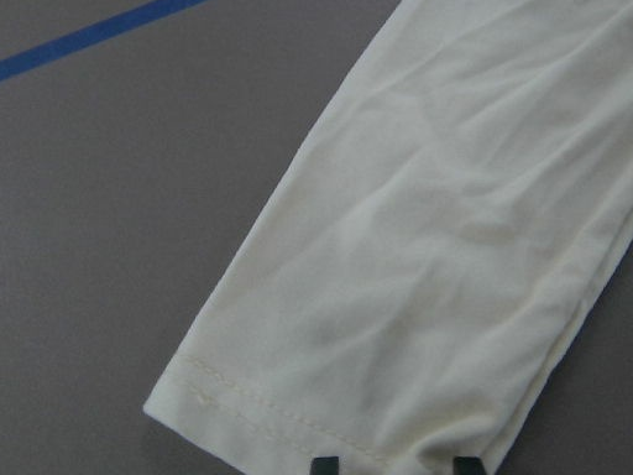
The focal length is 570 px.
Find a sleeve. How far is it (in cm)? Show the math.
Position in the image: (443, 233)
Edges: (341, 84), (622, 254)
Span in the image = √((622 − 341)² + (254 − 84)²) = 328 px
Actual span ≈ 11.1 cm
Depth = focal length × actual span ÷ span in the image = 570 × 11.1 ÷ 328 = 19.3 cm
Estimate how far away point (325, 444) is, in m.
0.16
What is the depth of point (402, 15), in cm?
22.4
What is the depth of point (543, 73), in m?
0.21
